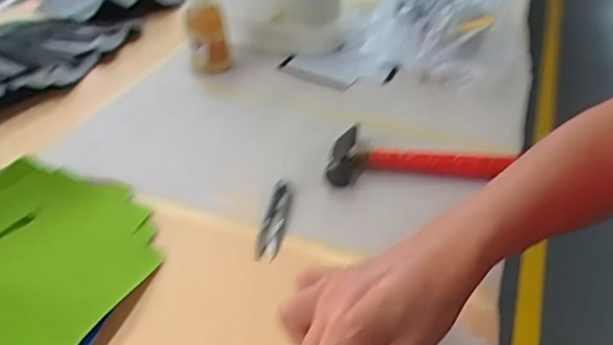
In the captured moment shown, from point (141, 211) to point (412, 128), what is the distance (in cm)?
35.4

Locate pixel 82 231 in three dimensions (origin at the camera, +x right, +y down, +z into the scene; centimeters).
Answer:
(-21.5, 5.6, 46.2)

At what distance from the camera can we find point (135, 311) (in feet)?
1.335

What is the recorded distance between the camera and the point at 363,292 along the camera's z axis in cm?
28.3

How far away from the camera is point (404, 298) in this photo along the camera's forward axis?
278 millimetres

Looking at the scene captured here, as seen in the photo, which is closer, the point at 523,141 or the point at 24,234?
the point at 24,234

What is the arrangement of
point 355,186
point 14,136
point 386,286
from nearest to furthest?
point 386,286 → point 355,186 → point 14,136

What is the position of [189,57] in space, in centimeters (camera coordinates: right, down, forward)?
(-17.7, -17.4, 72.4)

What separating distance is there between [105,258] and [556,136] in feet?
1.312

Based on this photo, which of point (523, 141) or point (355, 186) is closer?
point (355, 186)

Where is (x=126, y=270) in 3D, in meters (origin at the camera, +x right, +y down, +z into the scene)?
(-0.164, 0.089, 0.437)

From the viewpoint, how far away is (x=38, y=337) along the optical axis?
0.383 metres

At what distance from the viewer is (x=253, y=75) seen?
0.718 metres

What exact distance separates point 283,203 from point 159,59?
0.420 metres

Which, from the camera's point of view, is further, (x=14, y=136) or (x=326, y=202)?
(x=14, y=136)

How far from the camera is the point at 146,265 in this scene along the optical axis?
438 millimetres

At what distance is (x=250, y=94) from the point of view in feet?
2.422

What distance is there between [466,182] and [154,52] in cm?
54.7

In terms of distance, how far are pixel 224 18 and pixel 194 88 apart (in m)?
0.131

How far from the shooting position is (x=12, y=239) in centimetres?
44.1

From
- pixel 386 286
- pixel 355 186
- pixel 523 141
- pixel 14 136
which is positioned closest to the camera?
pixel 386 286

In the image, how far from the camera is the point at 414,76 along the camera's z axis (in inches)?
26.83
